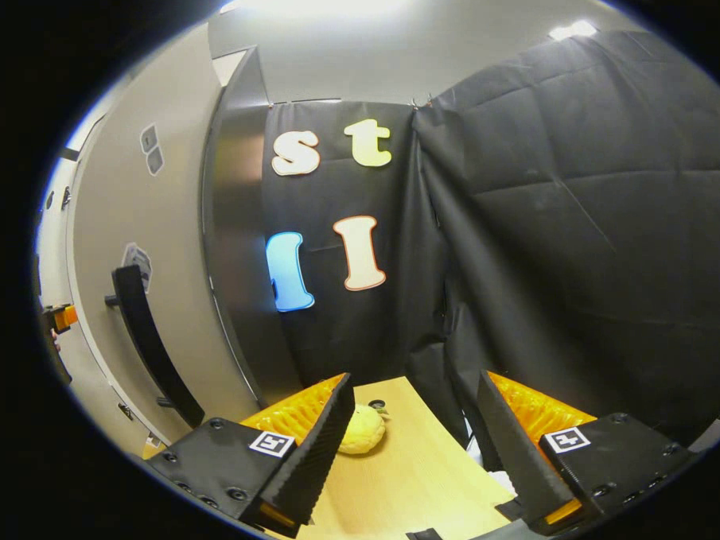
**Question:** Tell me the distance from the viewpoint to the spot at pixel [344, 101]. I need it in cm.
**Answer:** Somewhere near 93.0 cm.

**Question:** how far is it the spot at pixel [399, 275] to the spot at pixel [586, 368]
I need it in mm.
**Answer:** roughly 768 mm

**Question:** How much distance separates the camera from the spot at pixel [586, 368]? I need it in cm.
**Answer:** That's 39.1 cm.

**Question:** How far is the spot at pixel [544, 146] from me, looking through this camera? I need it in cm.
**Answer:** Maybe 42.0 cm.

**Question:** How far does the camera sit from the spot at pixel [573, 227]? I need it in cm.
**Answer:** It's roughly 39.6 cm from the lens.

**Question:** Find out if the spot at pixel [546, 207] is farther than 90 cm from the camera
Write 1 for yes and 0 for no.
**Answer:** 0

